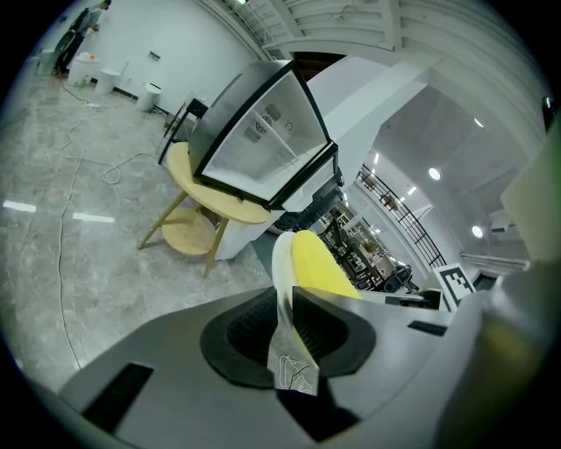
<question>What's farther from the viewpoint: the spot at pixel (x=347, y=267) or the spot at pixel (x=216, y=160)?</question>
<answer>the spot at pixel (x=347, y=267)</answer>
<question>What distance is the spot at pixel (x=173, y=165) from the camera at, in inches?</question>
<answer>around 14.5 inches</answer>
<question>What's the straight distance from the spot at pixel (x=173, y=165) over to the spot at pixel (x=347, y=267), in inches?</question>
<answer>around 110.2 inches</answer>
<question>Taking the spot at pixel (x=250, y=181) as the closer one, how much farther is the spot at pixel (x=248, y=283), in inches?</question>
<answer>around 18.0 inches</answer>
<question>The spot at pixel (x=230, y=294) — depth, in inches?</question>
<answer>around 38.1 inches</answer>
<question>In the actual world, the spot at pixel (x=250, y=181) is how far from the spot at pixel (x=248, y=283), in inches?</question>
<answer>around 35.5 inches</answer>
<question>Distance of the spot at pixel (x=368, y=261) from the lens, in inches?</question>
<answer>around 78.6 inches</answer>
